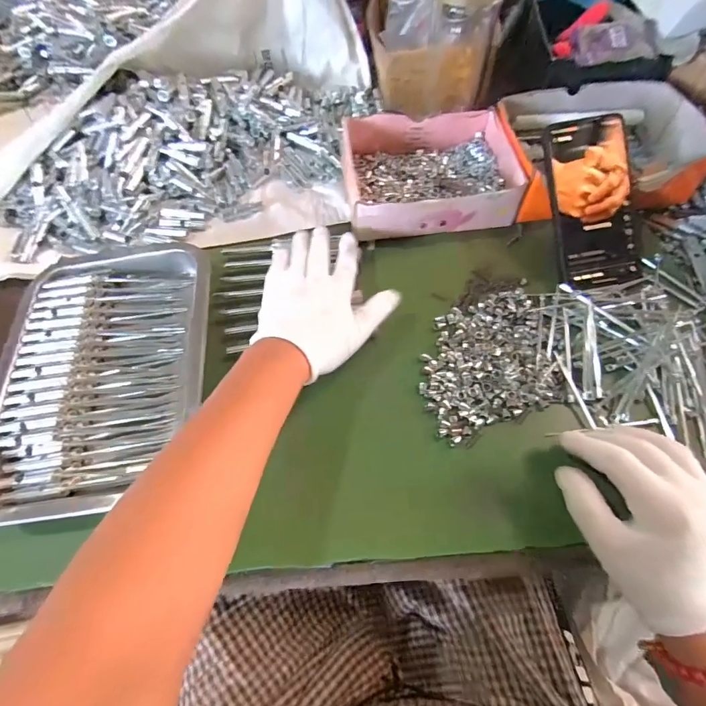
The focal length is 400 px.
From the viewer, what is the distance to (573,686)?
366 mm

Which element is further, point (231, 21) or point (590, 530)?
point (231, 21)

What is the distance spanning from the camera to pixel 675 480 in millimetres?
258

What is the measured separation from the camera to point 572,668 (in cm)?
37.4

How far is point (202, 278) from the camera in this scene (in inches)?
15.34

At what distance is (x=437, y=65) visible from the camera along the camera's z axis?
45.1 centimetres

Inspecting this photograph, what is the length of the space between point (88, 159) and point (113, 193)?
0.059 meters

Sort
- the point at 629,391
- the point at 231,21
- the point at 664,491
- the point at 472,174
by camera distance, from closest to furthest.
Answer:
the point at 664,491 → the point at 629,391 → the point at 472,174 → the point at 231,21

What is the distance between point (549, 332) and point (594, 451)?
127mm

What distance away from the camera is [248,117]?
1.658 feet

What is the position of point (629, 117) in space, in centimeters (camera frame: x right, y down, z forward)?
(32.0, -27.2, 46.5)

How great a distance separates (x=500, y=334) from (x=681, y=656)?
0.257 meters

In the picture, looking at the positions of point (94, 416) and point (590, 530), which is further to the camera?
point (94, 416)

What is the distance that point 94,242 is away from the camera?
46.4cm

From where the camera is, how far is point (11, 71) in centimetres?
62.3

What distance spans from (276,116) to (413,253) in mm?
271

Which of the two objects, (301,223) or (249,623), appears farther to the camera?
(301,223)

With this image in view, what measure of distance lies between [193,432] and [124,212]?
0.343 meters

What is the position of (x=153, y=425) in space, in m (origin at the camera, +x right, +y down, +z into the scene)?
(-0.182, 0.066, 0.366)

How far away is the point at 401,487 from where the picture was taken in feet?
1.080

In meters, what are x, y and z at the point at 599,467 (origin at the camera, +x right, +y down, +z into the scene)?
(0.170, 0.079, 0.278)

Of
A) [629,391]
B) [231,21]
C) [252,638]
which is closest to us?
[629,391]

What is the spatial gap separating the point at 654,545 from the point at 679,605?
0.040 meters
